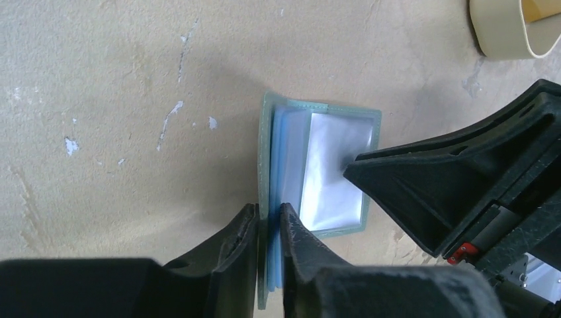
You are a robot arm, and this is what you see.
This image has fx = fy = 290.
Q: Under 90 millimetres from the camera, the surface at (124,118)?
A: no
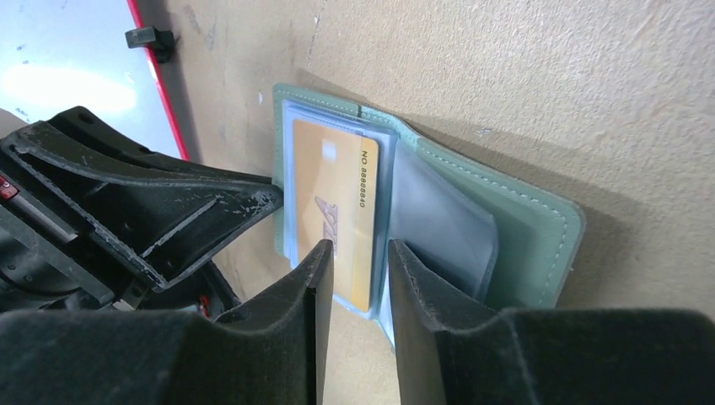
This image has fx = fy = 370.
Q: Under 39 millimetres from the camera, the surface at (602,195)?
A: no
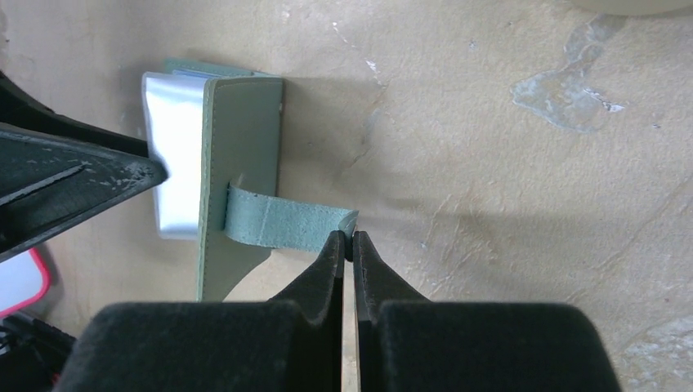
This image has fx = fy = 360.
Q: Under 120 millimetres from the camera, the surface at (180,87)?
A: no
